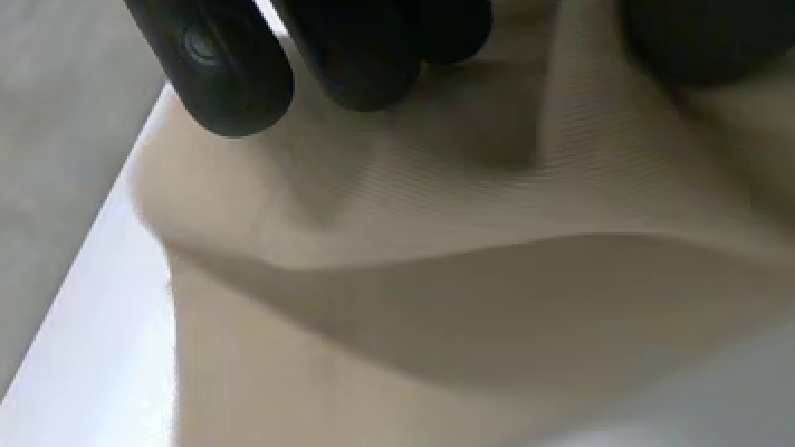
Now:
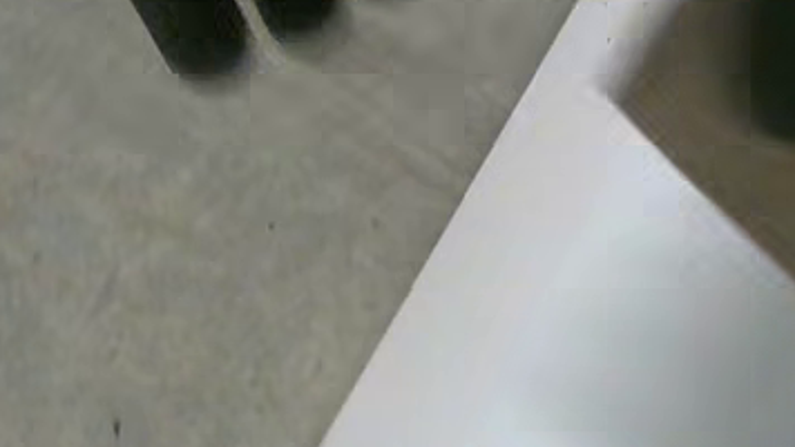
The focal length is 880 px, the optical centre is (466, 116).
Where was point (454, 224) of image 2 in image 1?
[74, 271]
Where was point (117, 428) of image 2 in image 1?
out of view
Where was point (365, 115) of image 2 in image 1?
out of view
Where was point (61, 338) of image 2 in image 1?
out of view
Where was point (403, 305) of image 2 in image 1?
[21, 368]
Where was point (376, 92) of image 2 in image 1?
out of view
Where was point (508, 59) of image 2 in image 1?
[123, 91]
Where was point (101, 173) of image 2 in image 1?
out of view
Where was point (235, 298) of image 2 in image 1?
out of view
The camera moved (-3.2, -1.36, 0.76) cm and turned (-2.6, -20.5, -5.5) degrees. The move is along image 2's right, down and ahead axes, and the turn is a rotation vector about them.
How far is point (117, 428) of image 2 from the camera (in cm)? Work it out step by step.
In image 1: out of view, so can't triangulate
Depth by eye ≈ 45.6 cm
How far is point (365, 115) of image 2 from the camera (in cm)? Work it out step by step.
In image 1: out of view, so can't triangulate
Depth by eye ≈ 51.6 cm
